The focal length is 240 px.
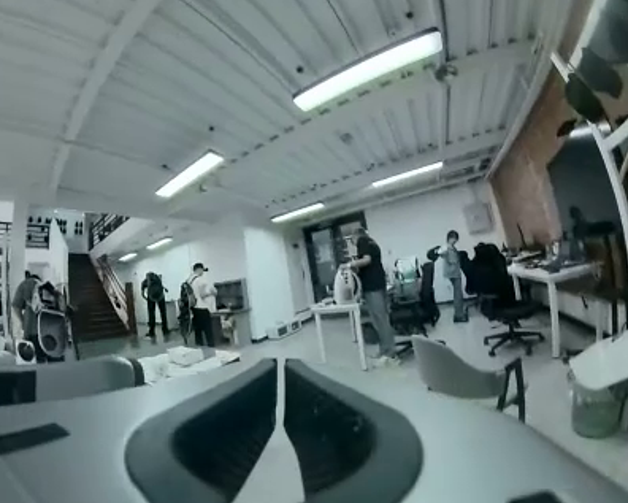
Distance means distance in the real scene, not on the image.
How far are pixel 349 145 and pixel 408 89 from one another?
1.292 metres

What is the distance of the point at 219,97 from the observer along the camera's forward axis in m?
1.934

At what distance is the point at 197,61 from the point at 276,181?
8.999 feet

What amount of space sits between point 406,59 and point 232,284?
175.54 inches

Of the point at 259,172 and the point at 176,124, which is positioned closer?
the point at 176,124

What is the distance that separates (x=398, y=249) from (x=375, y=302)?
8.918 ft

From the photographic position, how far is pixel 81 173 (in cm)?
226.4

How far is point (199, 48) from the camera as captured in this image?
4.412 feet

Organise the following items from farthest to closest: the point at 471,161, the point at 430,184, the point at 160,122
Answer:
the point at 430,184 → the point at 471,161 → the point at 160,122

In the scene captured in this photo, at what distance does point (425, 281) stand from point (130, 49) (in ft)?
12.218

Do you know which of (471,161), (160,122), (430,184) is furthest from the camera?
(430,184)

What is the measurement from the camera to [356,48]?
1680 millimetres

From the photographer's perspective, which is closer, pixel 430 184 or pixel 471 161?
pixel 471 161

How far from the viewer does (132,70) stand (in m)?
1.294

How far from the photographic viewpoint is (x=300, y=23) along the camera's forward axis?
135.8 cm

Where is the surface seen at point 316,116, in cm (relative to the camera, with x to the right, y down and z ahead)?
(5.9, -157.9, 256.3)

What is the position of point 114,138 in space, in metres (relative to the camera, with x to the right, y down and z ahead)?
(-2.239, -1.288, 1.981)

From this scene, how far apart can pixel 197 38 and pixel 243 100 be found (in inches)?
32.34

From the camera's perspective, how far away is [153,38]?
1.116m

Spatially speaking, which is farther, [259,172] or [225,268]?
[225,268]

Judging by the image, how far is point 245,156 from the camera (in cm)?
304.1

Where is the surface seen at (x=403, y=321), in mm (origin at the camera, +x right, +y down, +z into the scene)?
(1076, 831, 2767)

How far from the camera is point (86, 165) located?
2.164 m
